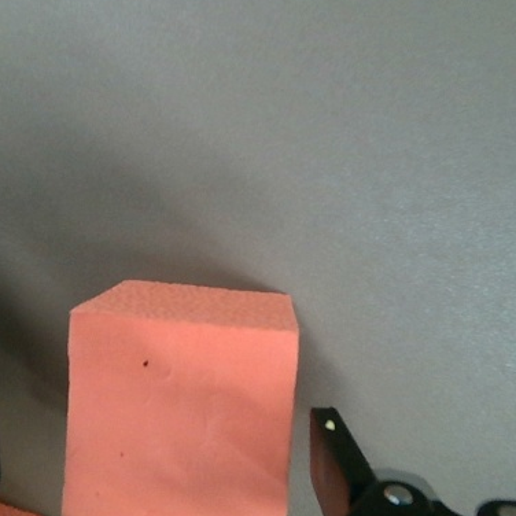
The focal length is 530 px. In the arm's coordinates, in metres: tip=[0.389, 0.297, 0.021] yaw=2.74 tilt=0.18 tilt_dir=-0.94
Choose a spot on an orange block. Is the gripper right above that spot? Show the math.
Orange block: at (184, 368)
Spot straight below the gripper: (154, 416)
Error right in the image: about 0.015 m
Error up in the image: about 0.025 m
Image right, in the arm's axes = (cos(yaw), sin(yaw)) = (cos(2.74), sin(2.74)) = (-0.920, 0.391)
Image up, in the arm's axes = (-sin(yaw), cos(yaw)) = (-0.391, -0.920)
Move = error right * image right + error up * image up = 0.015 * (-0.920, 0.391) + 0.025 * (-0.391, -0.920) = (-0.024, -0.017) m
New position = tip + move = (0.389, 0.297) + (-0.024, -0.017) = (0.365, 0.280) m
Length of the move = sqrt((-0.024)^2 + (-0.017)^2) = 0.029 m
Lined up (within 0.02 m)? 0.029 >= 0.02, so no
